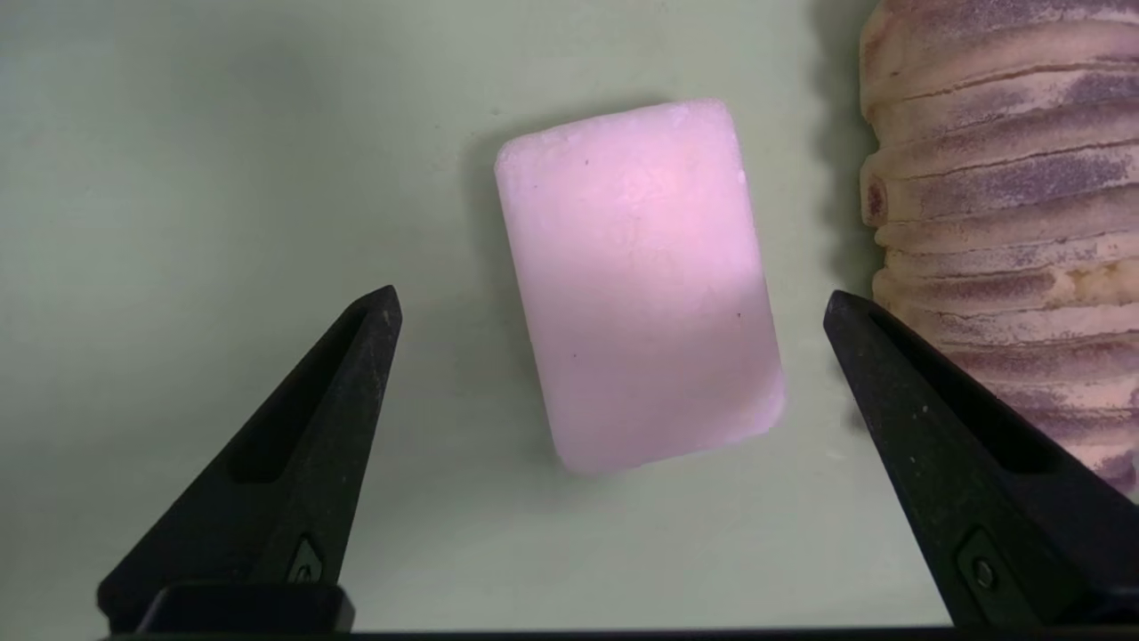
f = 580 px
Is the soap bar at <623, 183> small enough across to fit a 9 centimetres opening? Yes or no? Yes
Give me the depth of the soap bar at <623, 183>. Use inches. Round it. About 5 inches
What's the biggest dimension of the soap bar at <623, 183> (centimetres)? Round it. About 8 centimetres
